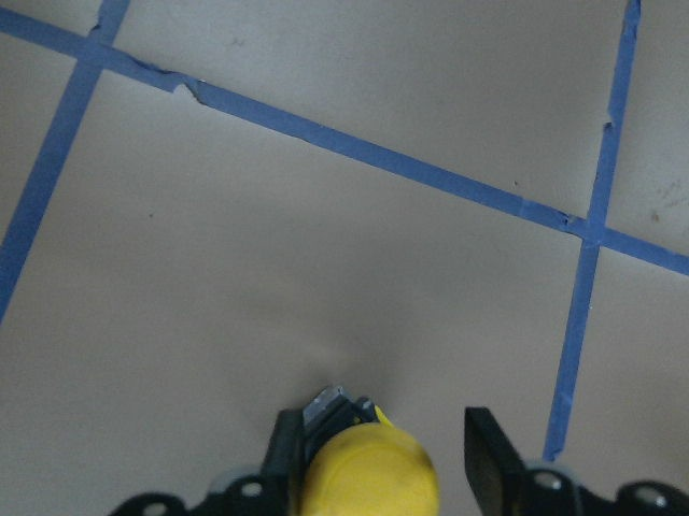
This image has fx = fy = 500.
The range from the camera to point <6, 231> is 191 millimetres.
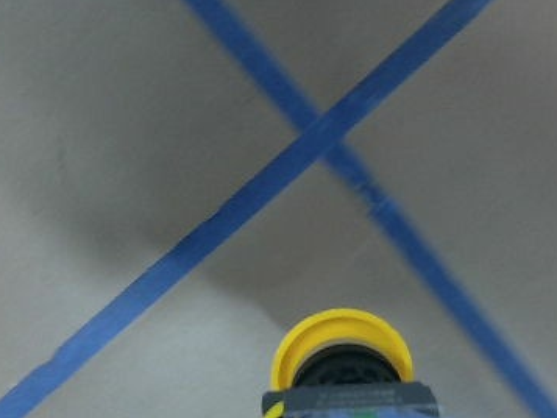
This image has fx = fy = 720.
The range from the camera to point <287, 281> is 278 millimetres.
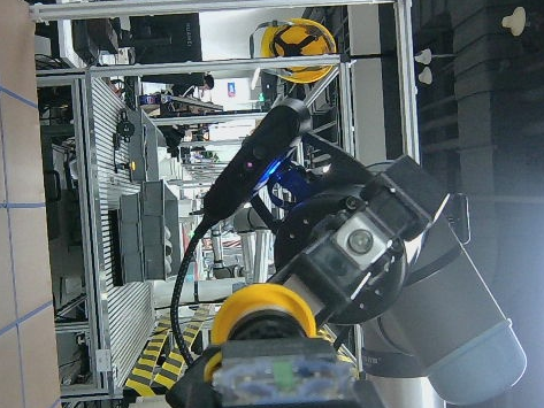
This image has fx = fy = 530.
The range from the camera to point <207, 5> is 1269 millimetres.
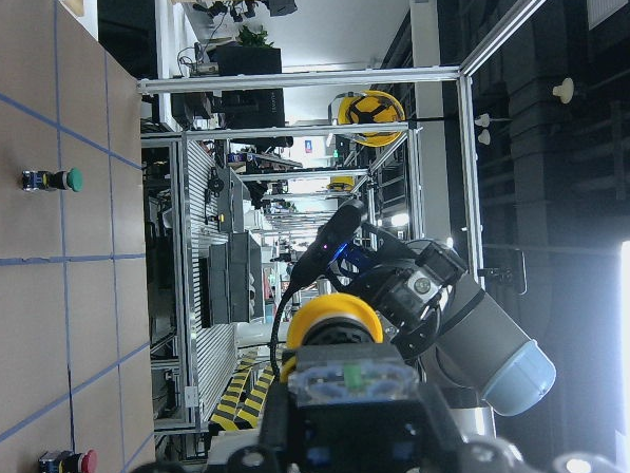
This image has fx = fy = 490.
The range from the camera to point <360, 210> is 364 millimetres.
